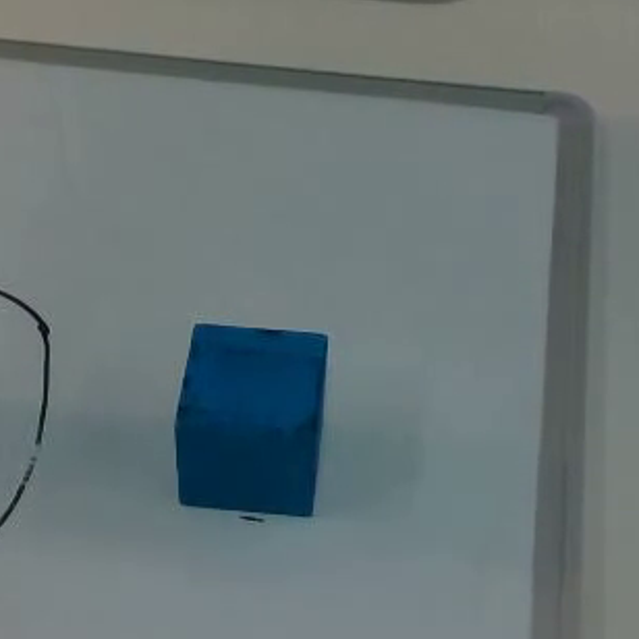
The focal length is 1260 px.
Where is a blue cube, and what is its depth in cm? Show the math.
Position in the image: (252, 393)
Edge pixels: (242, 511), (257, 329)
Span in pixels = sqrt((257 - 242)**2 + (511 - 329)**2) = 183 px
Physical span ~ 6.7 cm
Distance = focal length * physical span / span in pixels = 1260 * 6.7 / 183 = 46.1 cm
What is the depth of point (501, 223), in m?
0.572
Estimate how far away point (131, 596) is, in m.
0.445
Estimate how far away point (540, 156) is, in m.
0.603
